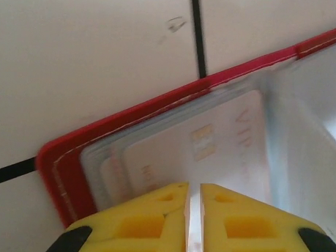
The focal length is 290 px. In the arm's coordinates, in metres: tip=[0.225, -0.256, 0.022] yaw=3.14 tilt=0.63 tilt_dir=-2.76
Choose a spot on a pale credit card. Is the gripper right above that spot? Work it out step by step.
Pale credit card: pixel (207, 148)
Where the gripper would land: (181, 185)
Error right in the image ≈ 0.011 m
Error up in the image ≈ 0.011 m
Image right, in the arm's axes = (cos(yaw), sin(yaw)) = (cos(3.14), sin(3.14)) = (-1.000, 0.002)
Image up, in the arm's axes = (-sin(yaw), cos(yaw)) = (-0.002, -1.000)
Move = error right × image right + error up × image up = 0.011 × (-1.000, 0.002) + 0.011 × (-0.002, -1.000) = (-0.011, -0.011) m
Target = tip + move = (0.225, -0.256) + (-0.011, -0.011) = (0.214, -0.267) m
Distance to move = √((-0.011)² + (-0.011)²) = 0.016 m
Lined up (within 0.02 m)? 0.016 < 0.02, so yes
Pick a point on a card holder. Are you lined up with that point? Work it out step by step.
Card holder: pixel (61, 177)
Where the gripper would land: (181, 185)
Error right in the image ≈ -0.037 m
Error up in the image ≈ 0.013 m
Image right, in the arm's axes = (cos(yaw), sin(yaw)) = (cos(3.14), sin(3.14)) = (-1.000, 0.002)
Image up, in the arm's axes = (-sin(yaw), cos(yaw)) = (-0.002, -1.000)
Move = error right × image right + error up × image up = -0.037 × (-1.000, 0.002) + 0.013 × (-0.002, -1.000) = (0.037, -0.013) m
Target = tip + move = (0.225, -0.256) + (0.037, -0.013) = (0.262, -0.269) m
Distance to move = √(0.037² + (-0.013)²) = 0.039 m
Lined up (within 0.02 m)? 0.039 ≥ 0.02, so no
